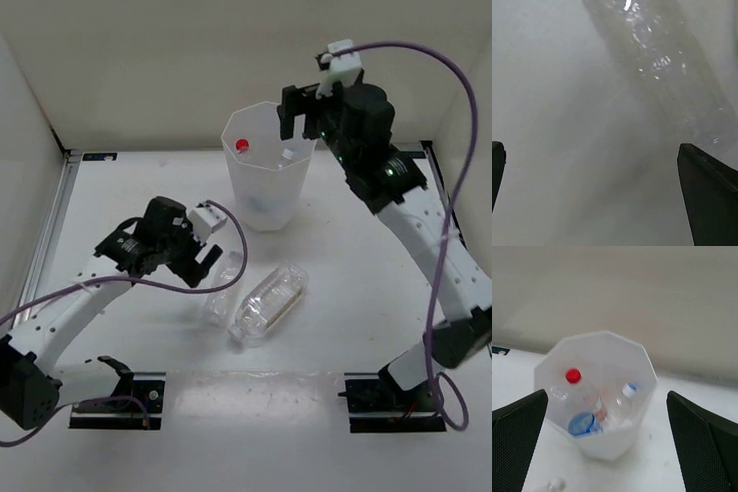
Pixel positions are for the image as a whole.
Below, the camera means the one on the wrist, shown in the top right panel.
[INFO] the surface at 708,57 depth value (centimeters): 27.3
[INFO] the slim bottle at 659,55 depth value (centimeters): 27.3
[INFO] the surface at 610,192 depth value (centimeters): 30.9
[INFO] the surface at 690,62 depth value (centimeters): 27.4
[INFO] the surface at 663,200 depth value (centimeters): 31.0
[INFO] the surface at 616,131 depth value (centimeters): 29.3
